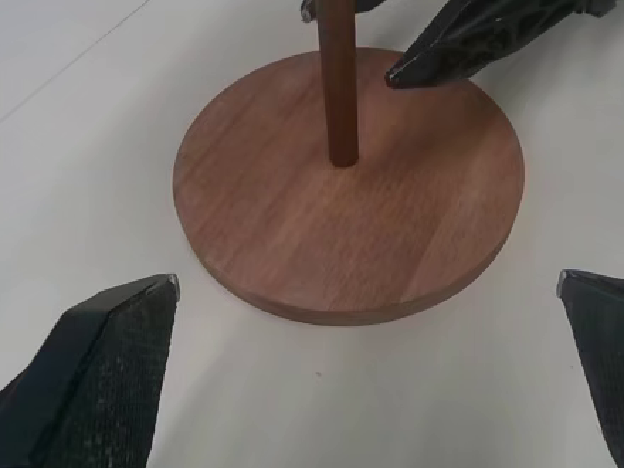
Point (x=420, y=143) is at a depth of 8.7 inches.
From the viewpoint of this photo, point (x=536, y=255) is 7.9 inches away.
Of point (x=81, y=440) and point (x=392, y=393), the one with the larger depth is point (x=392, y=393).
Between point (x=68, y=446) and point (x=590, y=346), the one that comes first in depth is point (x=68, y=446).
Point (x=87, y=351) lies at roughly 2.7 inches from the camera.
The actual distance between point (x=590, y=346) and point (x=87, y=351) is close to 3.1 inches.
